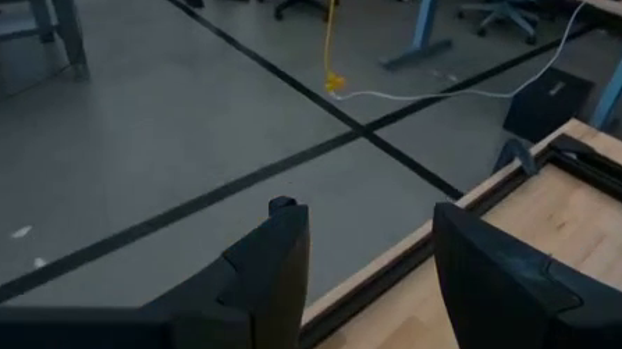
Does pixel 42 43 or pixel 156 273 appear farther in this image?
pixel 42 43

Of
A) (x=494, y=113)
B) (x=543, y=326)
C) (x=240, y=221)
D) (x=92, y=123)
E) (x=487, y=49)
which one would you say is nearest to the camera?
(x=543, y=326)

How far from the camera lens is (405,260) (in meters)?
0.55

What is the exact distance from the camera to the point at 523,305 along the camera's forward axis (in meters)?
0.07

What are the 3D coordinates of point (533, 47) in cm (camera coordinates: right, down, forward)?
(169.8, -96.4, 327.6)

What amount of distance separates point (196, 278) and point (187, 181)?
1.93 meters

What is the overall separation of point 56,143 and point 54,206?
41.5 centimetres

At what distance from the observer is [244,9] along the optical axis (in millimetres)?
3407

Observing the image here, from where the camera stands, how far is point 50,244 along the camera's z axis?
5.369ft

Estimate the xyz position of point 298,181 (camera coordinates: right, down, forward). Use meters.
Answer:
(-0.051, 0.028, 1.974)

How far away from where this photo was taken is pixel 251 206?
183.6 cm

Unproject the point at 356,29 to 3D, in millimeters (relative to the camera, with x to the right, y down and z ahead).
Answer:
(344, -1077, 3283)

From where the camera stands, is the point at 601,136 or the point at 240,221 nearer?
the point at 601,136

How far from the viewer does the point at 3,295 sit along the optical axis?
1477mm

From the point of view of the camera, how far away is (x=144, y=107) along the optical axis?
2317mm

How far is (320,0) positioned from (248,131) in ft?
5.83

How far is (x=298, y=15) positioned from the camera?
3.40m

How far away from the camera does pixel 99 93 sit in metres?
2.39

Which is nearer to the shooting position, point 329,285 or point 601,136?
point 601,136

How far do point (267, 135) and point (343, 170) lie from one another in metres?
0.43

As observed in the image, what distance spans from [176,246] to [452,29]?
275.3cm

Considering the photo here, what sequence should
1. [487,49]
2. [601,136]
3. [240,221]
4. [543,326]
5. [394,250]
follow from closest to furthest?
1. [543,326]
2. [394,250]
3. [601,136]
4. [240,221]
5. [487,49]

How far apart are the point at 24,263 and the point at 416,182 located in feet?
5.00
